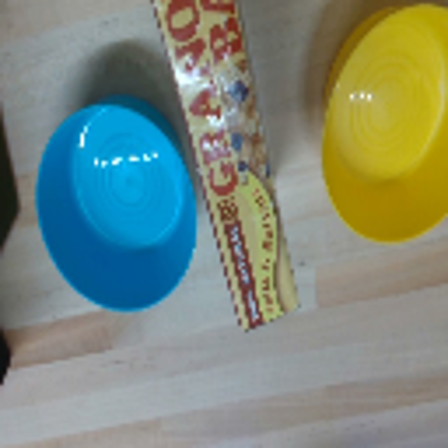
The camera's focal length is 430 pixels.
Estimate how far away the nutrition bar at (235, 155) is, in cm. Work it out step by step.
Actual size ≈ 3.2 cm
Edge pixels: (202, 164), (263, 148)
Size in the image = √((263 - 202)² + (164 - 148)²) = 63 px
Distance = focal length × actual size / size in the image = 430 × 3.2 / 63 = 21.8 cm
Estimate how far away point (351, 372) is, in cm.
43.8
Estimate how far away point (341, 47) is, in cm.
32.9
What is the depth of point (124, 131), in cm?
34.7
